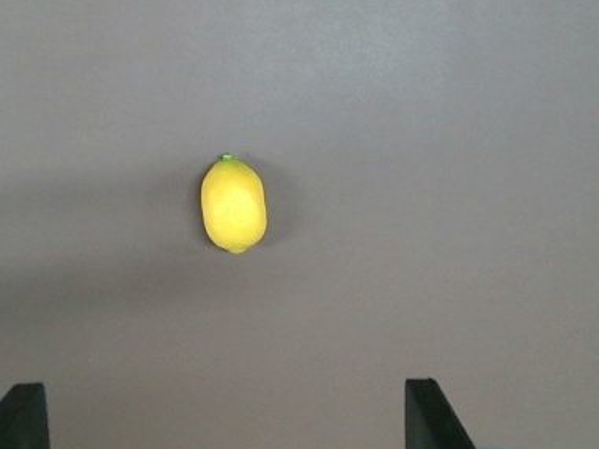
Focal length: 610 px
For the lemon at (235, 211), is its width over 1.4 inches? yes
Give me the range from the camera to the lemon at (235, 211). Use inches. 21.3 inches
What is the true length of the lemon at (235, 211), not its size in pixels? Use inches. 3.7 inches
